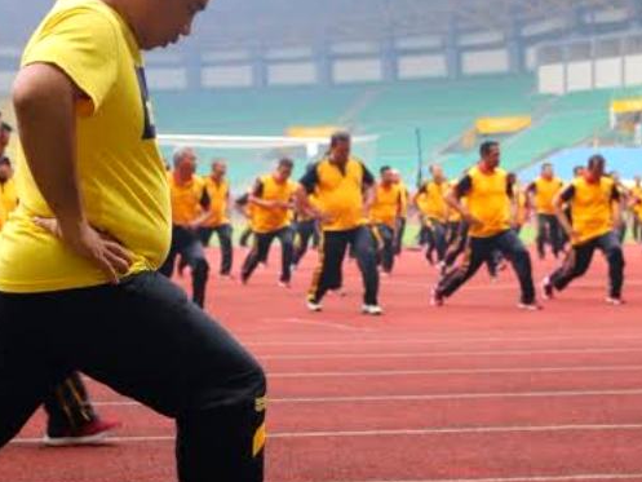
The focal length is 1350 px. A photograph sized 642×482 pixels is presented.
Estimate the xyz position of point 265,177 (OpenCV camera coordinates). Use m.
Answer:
(-0.75, -0.86, 18.28)

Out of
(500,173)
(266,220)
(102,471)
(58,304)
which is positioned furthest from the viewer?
(266,220)

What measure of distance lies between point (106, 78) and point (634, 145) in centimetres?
4350

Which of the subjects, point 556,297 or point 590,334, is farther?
point 556,297

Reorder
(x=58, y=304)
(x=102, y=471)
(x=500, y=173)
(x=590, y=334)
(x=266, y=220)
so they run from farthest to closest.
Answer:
(x=266, y=220) > (x=500, y=173) > (x=590, y=334) > (x=102, y=471) > (x=58, y=304)

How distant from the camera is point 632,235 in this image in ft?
119

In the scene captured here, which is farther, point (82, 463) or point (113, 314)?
point (82, 463)

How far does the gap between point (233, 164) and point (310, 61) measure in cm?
1248

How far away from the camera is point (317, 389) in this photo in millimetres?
7748

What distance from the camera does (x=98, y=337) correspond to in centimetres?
299

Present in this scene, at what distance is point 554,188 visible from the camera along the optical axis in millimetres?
21619

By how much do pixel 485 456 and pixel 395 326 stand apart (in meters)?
6.62

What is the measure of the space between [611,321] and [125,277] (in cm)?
1021

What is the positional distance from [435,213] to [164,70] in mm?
48376

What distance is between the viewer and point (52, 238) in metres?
2.98

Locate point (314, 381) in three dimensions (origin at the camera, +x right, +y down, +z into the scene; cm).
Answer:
(-4, 84, 810)

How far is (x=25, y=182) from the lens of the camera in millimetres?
3107

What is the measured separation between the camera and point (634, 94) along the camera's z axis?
4995 cm

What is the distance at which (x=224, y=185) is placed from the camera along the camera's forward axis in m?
19.2

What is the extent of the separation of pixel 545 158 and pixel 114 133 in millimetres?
46867

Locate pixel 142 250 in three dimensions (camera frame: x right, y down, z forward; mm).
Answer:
(-408, 21, 3082)

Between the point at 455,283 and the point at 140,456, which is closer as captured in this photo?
the point at 140,456

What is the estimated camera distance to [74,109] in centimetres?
284
